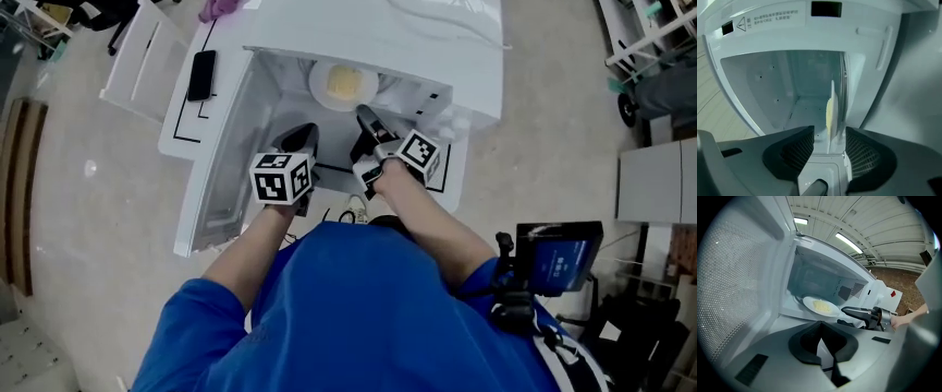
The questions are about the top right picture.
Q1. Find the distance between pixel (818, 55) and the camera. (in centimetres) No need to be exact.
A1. 31 centimetres

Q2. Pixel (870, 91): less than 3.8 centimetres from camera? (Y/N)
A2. N

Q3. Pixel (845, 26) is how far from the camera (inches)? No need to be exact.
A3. 2 inches

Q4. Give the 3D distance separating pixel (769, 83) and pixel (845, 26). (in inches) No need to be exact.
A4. 9 inches

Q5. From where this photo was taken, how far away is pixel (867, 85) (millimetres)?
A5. 85 millimetres

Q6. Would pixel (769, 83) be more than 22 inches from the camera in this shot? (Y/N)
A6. N

